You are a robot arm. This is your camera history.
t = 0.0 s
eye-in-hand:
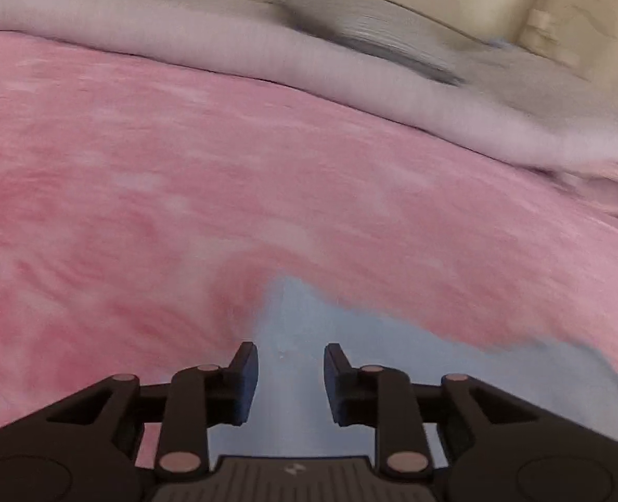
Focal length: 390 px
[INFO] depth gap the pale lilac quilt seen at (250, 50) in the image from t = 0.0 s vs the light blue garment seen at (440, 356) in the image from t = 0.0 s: 35.0 cm
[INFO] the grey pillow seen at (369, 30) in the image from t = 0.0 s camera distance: 70.7 cm
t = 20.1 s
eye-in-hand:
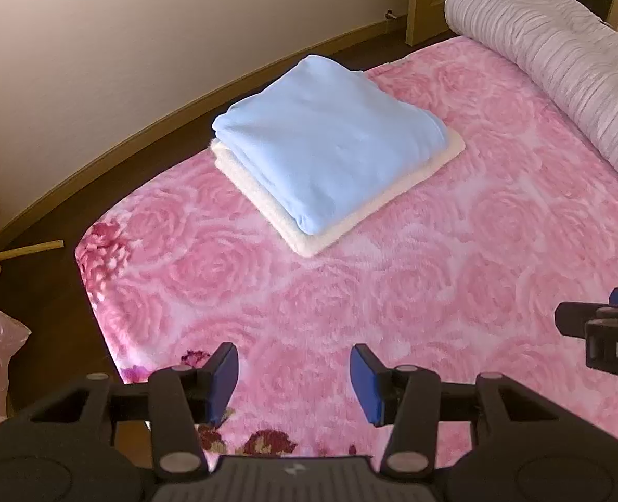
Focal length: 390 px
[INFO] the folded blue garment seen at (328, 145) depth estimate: 46.7 cm
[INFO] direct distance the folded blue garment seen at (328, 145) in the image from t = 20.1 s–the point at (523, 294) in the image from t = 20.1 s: 31.8 cm
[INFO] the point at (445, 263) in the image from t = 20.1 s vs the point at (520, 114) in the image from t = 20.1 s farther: The point at (520, 114) in the image from t = 20.1 s
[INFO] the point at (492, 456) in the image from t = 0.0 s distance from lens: 5.8 cm
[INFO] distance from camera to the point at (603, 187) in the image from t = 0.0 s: 89.2 cm
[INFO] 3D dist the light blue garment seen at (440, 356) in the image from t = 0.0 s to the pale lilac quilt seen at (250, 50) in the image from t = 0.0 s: 60.3 cm
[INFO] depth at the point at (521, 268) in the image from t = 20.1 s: 47.5 cm
